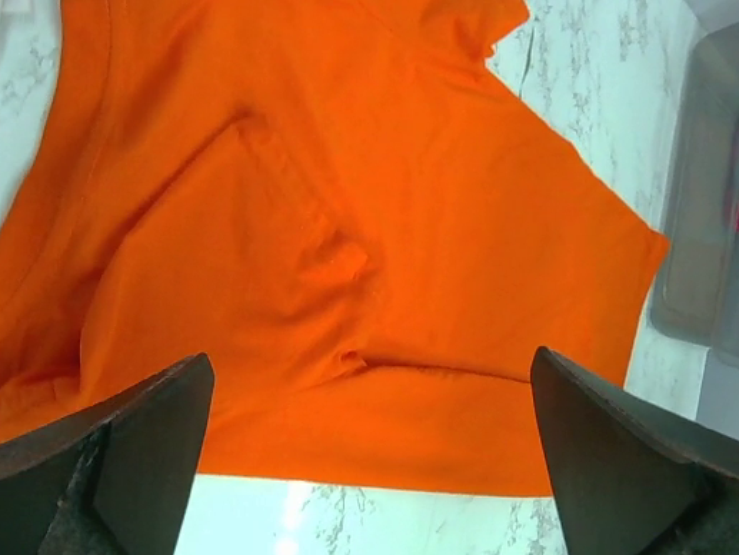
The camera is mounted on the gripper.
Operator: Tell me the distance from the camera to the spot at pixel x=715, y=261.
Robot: 77.8 cm
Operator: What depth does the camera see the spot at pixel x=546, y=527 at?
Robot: 55.9 cm
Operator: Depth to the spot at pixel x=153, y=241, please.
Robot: 29.1 cm
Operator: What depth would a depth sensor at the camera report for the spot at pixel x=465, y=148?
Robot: 44.6 cm
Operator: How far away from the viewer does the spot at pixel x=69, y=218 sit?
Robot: 26.5 cm
